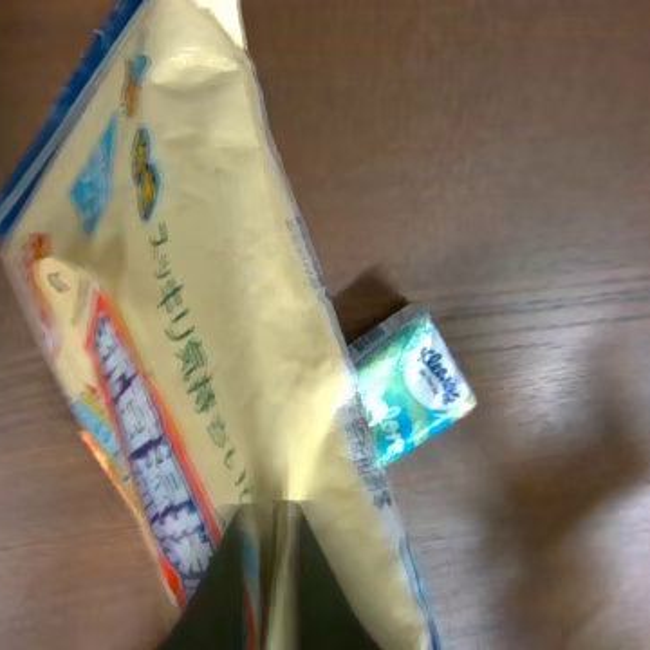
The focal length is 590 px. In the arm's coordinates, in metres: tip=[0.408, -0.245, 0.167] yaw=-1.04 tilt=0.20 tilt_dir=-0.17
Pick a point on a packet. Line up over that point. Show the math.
Packet: pixel (414, 390)
Spot straight below the gripper: (222, 283)
Error right in the image ≈ 0.083 m
Error up in the image ≈ -0.046 m
Image right, in the arm's axes = (cos(yaw), sin(yaw)) = (cos(-1.04), sin(-1.04)) = (0.506, -0.862)
Image up, in the arm's axes = (-sin(yaw), cos(yaw)) = (0.862, 0.506)
Move = error right × image right + error up × image up = 0.083 × (0.506, -0.862) + (-0.046) × (0.862, 0.506) = (0.002, -0.095) m
Goal = tip + move = (0.408, -0.245) + (0.002, -0.095) = (0.410, -0.340) m
Distance to move = √(0.002² + (-0.095)²) = 0.095 m
Lined up before the move (within 0.02 m)? 0.095 ≥ 0.02, so no
